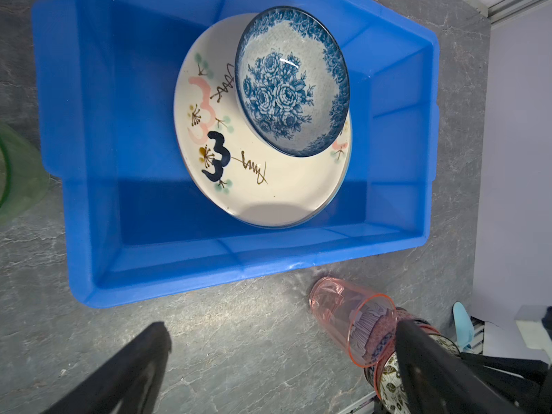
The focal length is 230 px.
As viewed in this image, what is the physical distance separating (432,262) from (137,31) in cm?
59.5

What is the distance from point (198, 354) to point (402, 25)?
418mm

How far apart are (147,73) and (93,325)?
23.5 cm

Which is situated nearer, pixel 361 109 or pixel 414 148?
pixel 414 148

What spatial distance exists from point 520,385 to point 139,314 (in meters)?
0.400

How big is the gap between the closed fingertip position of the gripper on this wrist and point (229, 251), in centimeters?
13.5

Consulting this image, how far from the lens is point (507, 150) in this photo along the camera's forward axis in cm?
52.1

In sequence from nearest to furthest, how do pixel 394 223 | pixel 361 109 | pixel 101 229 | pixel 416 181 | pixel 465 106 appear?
pixel 101 229
pixel 416 181
pixel 394 223
pixel 361 109
pixel 465 106

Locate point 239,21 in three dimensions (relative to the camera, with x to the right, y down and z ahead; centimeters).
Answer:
(-3.5, -16.5, 21.9)

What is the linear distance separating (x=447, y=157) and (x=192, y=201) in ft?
1.682

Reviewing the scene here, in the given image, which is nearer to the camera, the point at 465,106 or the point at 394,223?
the point at 394,223

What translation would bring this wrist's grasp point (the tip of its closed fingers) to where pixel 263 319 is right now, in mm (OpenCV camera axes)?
(-16, 91, 220)

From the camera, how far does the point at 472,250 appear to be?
0.566 m

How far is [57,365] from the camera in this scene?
220 mm

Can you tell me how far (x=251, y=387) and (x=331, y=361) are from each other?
0.448 feet

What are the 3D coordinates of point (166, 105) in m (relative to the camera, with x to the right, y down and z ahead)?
(-0.112, -0.097, 0.236)

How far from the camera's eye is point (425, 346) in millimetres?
82

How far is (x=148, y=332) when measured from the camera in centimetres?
7.8

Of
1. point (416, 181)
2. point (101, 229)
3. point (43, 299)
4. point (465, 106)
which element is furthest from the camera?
point (465, 106)

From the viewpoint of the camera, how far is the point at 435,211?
1.574 feet

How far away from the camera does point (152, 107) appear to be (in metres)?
0.230

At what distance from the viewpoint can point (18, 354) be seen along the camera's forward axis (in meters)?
0.207

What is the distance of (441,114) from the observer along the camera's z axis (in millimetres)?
462

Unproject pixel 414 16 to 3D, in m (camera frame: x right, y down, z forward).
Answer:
(0.244, -0.313, 0.404)

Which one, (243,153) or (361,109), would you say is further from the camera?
(361,109)

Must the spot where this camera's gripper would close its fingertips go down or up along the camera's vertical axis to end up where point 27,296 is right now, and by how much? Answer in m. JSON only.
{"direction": "down", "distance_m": 0.024}

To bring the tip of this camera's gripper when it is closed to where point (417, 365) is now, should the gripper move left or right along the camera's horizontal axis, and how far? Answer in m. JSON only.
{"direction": "right", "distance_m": 0.051}
